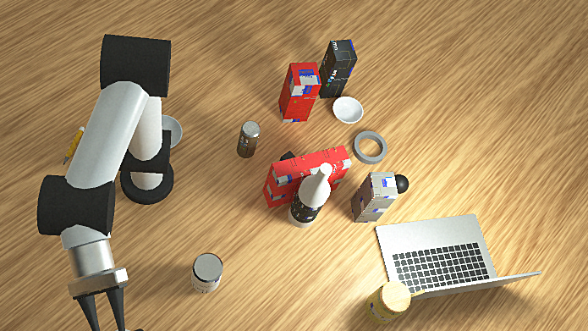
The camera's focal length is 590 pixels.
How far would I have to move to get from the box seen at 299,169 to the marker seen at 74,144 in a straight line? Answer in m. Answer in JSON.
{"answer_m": 0.63}
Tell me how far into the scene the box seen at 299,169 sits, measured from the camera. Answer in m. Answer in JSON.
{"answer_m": 1.52}
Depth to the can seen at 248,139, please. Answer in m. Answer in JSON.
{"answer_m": 1.60}
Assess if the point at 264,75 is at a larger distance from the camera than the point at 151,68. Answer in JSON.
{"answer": true}
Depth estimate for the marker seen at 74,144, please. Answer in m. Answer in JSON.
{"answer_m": 1.61}
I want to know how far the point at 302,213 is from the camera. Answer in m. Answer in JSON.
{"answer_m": 1.56}
